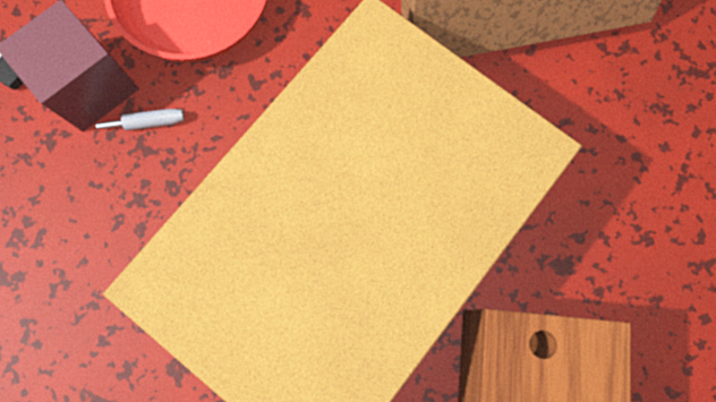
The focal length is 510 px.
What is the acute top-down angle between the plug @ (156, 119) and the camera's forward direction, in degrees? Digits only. 79
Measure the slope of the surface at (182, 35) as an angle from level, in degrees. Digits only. 0
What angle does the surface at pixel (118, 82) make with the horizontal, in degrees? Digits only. 90
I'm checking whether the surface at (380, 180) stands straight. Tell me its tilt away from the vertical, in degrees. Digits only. 90
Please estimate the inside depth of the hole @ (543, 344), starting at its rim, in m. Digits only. 0.03
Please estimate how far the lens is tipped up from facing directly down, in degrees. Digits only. 13
